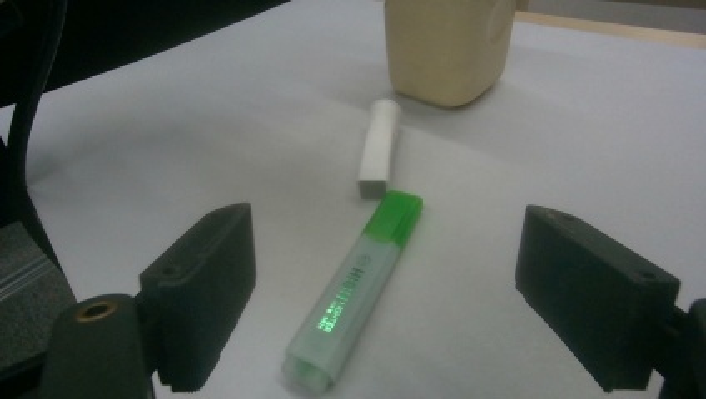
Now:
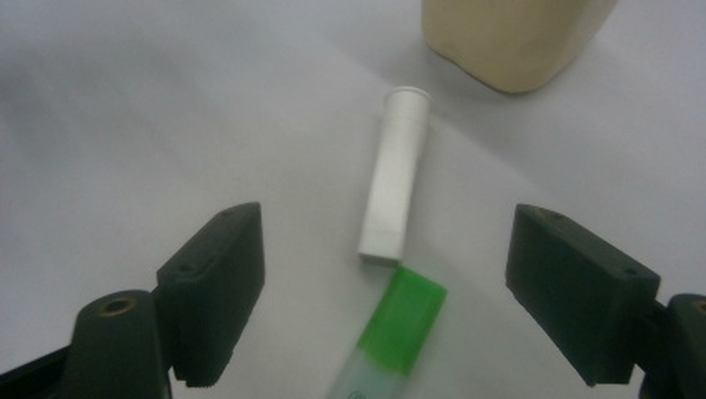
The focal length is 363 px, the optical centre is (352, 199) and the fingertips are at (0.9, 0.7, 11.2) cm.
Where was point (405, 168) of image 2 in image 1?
[385, 136]
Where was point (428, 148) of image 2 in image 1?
[401, 141]
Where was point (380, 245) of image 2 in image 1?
[373, 174]
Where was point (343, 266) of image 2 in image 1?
[343, 202]
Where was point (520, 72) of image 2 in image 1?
[455, 88]
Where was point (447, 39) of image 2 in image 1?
[405, 78]
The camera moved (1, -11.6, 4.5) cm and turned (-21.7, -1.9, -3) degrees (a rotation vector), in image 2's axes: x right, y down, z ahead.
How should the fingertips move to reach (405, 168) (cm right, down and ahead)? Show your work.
Same point in image 1: (385, 136)
Lens distortion: small
Corrected for the turn = (385, 136) rotated by (21.7, 1.9, 3) degrees = (411, -22)
Disparity in y = -22 - 168 = -190 px
Pixels from centre = -22 - 199 = -221 px
Depth = (focal length × move down - pixels from centre × move ahead) / disparity = (363 × (-11.6) - (-221) × 4.5) / (-190) = (-4210.8 - (-994.5)) / (-190) = -3216.3 / (-190) = 16.9 cm
Right of the camera = (x - centre x) × depth / focal length = (405 - 352) × 16.9 / 363 = 2.5 cm
Down from the camera = (y - centre y) × depth / focal length = (168 - 199) × 16.9 / 363 = -1.4 cm
From the fingertips = (right, down, depth) - fingertips = (2.5, -1.4, 16.9) - (0.9, 0.7, 11.2) = (1.6, -2.1, 5.7) cm
Is that point where the fingertips would close? no
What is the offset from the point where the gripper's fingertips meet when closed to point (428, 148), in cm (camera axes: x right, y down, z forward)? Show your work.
Same point in image 1: (401, 141)
Lens distortion: small
Corrected for the turn = (401, 141) rotated by (21.7, 1.9, 3) degrees = (429, -14)
Disparity in y = -14 - 148 = -162 px
Pixels from centre = -14 - 199 = -213 px
Depth = (focal length × move down - pixels from centre × move ahead) / disparity = (363 × (-11.6) - (-213) × 4.5) / (-162) = (-4210.8 - (-958.5)) / (-162) = -3252.3 / (-162) = 20.1 cm
Right of the camera = (x - centre x) × depth / focal length = (428 - 352) × 20.1 / 363 = 4.2 cm
Down from the camera = (y - centre y) × depth / focal length = (148 - 199) × 20.1 / 363 = -2.8 cm
From the fingertips = (right, down, depth) - fingertips = (4.2, -2.8, 20.1) - (0.9, 0.7, 11.2) = (3.3, -3.5, 8.9) cm
Is that point where the fingertips would close? no
